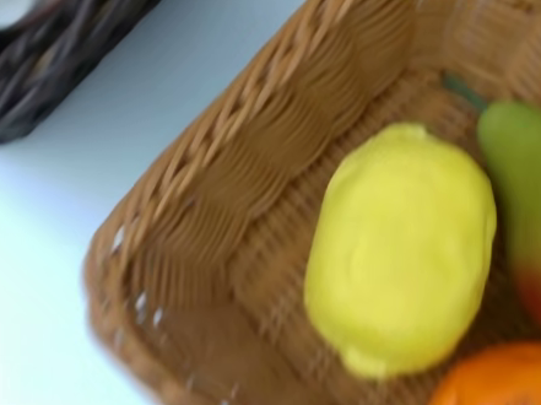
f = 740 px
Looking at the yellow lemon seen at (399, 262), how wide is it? 5.4 centimeters
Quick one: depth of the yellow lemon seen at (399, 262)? 22.5 centimeters
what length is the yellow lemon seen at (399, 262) 8.1 centimeters
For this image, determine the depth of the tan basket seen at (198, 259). 27.1 centimeters
